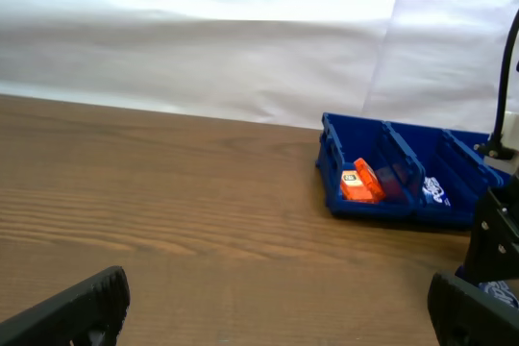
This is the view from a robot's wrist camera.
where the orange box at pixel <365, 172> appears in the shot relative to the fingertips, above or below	Above.
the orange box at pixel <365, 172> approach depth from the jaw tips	333 millimetres.
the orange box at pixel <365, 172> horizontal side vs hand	Right.
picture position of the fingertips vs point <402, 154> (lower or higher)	Lower.
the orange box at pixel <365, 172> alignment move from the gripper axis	Right 111 millimetres, then down 122 millimetres.
